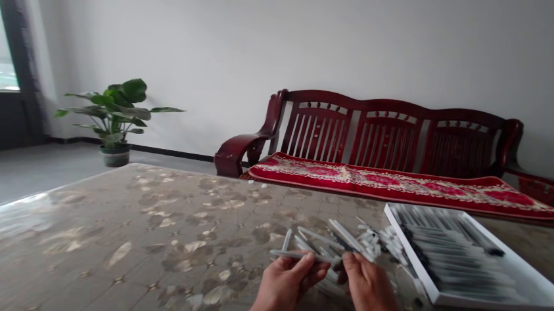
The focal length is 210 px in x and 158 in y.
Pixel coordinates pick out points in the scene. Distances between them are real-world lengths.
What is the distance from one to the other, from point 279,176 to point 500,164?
1519 millimetres

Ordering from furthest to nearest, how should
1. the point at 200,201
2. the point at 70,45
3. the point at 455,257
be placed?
the point at 70,45 → the point at 200,201 → the point at 455,257

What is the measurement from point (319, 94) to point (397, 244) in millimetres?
1221

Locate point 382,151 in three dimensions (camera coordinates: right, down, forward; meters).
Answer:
(0.745, -0.033, 1.363)

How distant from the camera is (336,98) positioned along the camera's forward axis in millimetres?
1353

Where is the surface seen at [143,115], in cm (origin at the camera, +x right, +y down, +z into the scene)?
(-86.1, -37.1, 156.9)

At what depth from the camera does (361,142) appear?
1.383m

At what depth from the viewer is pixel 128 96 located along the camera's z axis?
1.746m

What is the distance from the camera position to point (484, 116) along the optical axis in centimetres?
114.3

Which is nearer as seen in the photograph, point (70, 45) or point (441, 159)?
point (441, 159)

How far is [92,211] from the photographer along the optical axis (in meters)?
0.618

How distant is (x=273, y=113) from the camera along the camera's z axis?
4.788 feet

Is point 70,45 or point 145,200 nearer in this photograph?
point 145,200

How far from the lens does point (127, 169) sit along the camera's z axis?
850 mm

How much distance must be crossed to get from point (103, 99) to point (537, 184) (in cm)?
278.4

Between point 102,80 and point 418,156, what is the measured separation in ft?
8.389

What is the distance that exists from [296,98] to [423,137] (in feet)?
3.199

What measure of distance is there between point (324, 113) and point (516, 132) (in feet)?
4.342

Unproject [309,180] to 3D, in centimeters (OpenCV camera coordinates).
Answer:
(16.3, 16.3, 102.9)

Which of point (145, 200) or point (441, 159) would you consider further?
point (441, 159)

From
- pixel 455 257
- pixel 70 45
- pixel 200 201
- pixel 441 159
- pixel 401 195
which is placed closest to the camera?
pixel 455 257

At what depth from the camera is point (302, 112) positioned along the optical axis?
1445 millimetres

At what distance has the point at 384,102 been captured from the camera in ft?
4.178
